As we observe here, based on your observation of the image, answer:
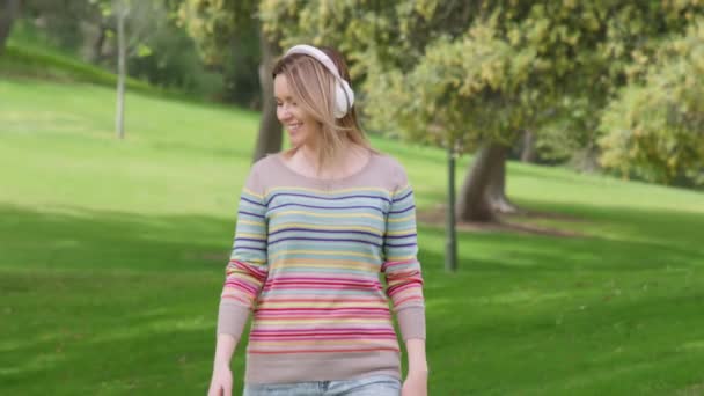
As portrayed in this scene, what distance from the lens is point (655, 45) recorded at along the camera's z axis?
21.3 meters

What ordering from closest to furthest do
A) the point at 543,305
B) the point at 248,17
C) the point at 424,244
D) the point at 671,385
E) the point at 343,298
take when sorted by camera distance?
the point at 343,298, the point at 671,385, the point at 543,305, the point at 248,17, the point at 424,244

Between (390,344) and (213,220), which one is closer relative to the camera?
(390,344)

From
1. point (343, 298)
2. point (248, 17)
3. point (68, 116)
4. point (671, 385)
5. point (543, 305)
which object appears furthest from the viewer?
point (68, 116)

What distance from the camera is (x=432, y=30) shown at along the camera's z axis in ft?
77.6

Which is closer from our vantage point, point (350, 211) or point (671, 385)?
point (350, 211)

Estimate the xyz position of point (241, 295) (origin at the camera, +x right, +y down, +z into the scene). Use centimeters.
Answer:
(-32, 28, 370)

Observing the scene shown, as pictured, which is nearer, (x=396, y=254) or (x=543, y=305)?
(x=396, y=254)

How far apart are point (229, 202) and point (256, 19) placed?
542 inches

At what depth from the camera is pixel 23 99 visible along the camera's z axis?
5778 centimetres

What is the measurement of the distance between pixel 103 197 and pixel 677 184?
142ft

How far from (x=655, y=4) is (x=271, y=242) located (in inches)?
739

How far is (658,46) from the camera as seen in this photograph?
69.8 ft

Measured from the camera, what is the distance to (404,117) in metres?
23.5

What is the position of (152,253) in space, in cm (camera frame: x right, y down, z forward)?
(-427, 118, 2762)

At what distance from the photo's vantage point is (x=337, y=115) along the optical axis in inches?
148

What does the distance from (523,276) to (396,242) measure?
14710 millimetres

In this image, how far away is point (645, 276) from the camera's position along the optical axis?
1648cm

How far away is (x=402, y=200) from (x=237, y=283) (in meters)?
0.53

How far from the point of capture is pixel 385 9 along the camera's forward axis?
23.5 metres

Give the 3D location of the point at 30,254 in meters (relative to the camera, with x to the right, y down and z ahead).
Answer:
(-6.59, 1.15, 26.47)

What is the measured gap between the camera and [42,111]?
55.8m

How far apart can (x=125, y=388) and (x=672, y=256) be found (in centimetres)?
2409
